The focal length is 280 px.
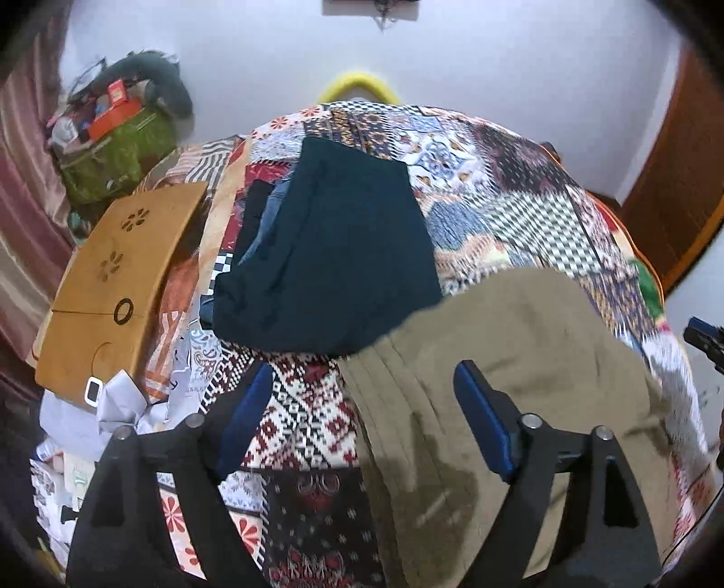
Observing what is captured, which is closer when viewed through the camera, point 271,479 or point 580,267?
point 271,479

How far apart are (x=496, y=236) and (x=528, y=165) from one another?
0.323 meters

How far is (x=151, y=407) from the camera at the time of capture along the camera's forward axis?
0.290m

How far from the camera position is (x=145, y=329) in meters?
0.321

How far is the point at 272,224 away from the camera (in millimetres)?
336

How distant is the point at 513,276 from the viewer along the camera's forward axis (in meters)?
0.266

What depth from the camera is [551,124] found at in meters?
1.147

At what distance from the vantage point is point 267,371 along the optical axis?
102 mm

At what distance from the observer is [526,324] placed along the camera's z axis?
0.219 m

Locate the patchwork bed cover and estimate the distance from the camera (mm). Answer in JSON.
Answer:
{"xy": [521, 189], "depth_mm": 482}

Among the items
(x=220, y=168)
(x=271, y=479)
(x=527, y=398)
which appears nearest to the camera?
(x=527, y=398)

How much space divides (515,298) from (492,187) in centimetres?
34.2

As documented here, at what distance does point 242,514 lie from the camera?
18.1cm

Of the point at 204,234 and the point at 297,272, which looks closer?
the point at 297,272

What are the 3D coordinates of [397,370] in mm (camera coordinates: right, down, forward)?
(27, 62, 212)

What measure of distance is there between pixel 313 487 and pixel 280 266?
226mm

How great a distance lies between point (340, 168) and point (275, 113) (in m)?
1.120

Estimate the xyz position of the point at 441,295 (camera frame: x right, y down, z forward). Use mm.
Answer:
(83, 5, 289)

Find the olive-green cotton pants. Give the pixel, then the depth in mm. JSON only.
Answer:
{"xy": [521, 362], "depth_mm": 193}
